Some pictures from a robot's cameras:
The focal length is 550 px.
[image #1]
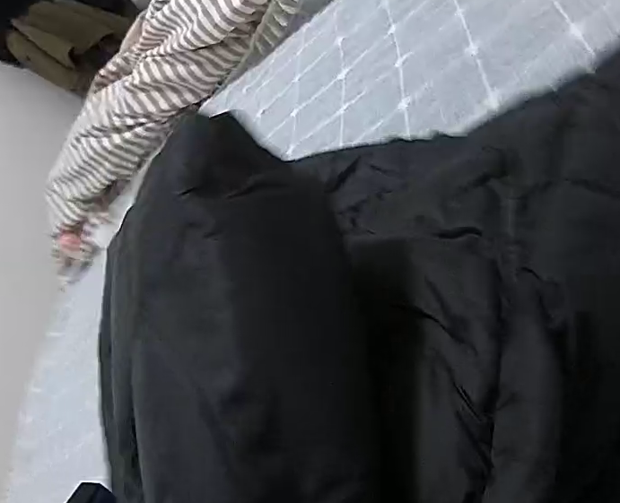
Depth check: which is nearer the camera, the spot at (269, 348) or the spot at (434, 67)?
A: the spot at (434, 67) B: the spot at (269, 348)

B

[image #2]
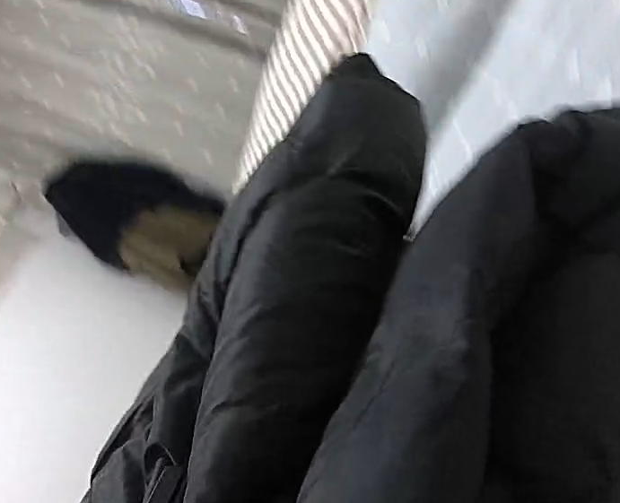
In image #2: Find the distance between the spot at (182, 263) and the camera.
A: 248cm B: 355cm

A

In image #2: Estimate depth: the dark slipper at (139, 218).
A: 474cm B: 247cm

B

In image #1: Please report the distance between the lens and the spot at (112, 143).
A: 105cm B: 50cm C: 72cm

A

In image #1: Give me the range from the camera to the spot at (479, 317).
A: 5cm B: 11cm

B

